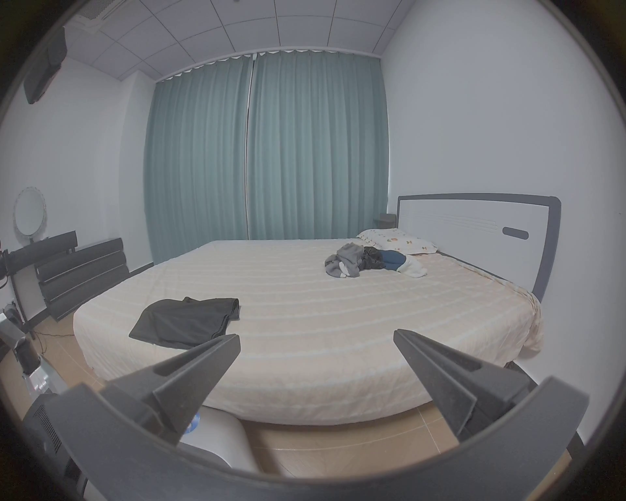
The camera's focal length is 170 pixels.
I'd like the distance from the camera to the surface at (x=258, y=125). 163.8 cm.
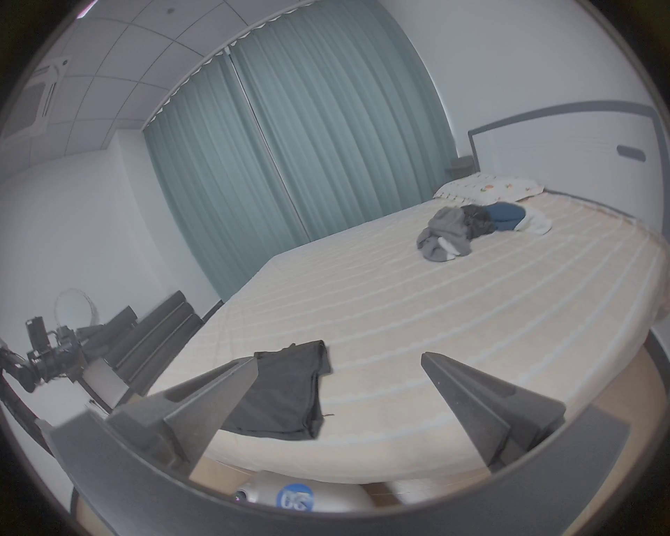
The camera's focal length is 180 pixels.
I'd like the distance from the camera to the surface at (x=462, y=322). 32.0 cm.
